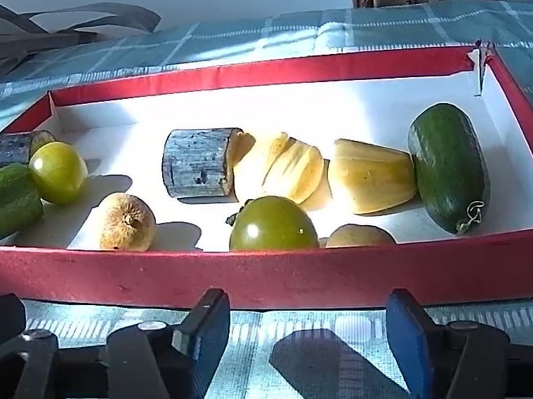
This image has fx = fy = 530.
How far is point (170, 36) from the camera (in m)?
0.579
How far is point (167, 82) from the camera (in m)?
0.349
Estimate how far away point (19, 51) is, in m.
0.562
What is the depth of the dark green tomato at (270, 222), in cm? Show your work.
Actual span ≈ 2.9 cm
Edge pixels: (233, 224), (311, 221)
Span in the image = √((311 − 233)² + (224 − 221)²) = 78 px
Depth = focal length × actual span ÷ span in the image = 530 × 2.9 ÷ 78 = 19.7 cm
